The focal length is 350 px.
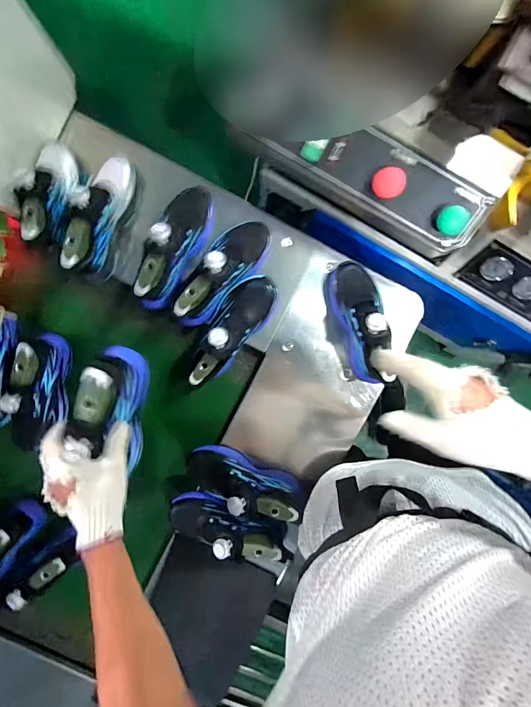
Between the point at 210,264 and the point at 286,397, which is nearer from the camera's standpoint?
the point at 210,264

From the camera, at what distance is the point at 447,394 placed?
34.0 centimetres

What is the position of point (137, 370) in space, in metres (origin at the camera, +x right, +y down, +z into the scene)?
(-0.179, 0.024, 0.487)

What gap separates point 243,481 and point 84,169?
2.085 feet

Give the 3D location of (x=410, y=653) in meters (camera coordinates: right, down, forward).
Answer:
(0.099, 0.205, 0.238)

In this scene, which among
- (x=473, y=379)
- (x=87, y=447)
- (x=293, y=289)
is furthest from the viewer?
(x=293, y=289)

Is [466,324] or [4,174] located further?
[466,324]

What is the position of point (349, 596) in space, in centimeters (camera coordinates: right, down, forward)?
(8.6, 24.9, 35.6)

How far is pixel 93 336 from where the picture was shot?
712mm

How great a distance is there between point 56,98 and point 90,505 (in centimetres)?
66.3

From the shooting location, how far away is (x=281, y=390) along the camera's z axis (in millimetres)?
899

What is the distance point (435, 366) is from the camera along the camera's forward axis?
36.0cm

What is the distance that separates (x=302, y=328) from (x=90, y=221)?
413 mm

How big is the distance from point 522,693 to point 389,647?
8.2 cm

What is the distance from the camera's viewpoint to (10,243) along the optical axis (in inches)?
25.27

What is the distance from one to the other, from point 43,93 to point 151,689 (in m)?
0.850

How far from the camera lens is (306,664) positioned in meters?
0.283

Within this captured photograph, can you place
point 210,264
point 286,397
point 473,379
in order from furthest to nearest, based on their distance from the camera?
point 286,397
point 210,264
point 473,379

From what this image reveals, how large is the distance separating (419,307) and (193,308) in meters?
0.438

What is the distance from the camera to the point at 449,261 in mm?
748

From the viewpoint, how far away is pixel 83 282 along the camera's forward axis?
25.66 inches

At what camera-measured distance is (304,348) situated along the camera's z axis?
0.705m

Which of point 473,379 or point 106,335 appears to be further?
point 106,335
